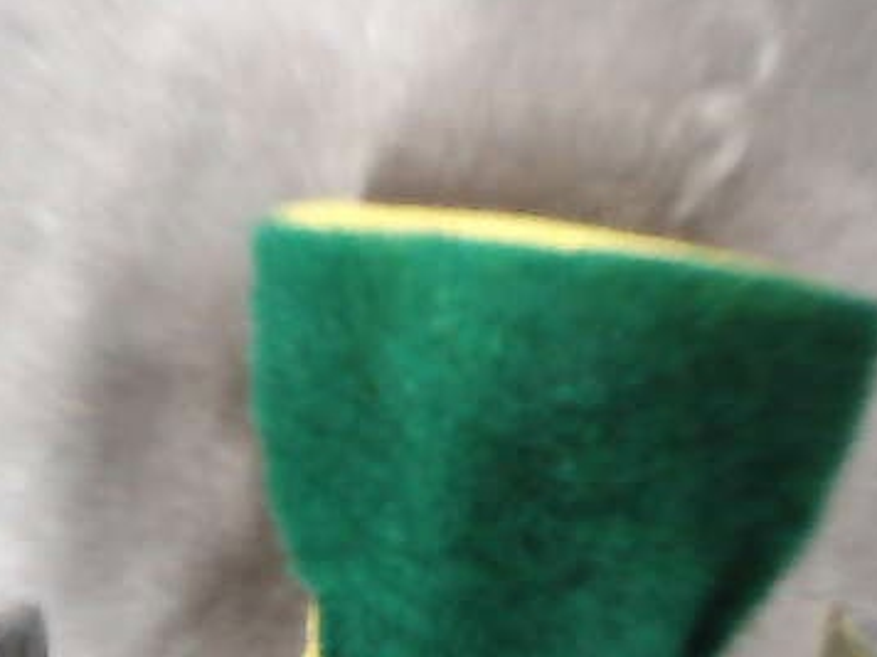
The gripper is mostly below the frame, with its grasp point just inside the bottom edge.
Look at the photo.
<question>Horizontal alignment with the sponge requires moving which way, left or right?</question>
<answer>Right</answer>
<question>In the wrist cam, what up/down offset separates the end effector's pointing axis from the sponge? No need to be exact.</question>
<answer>Up: 3 cm</answer>
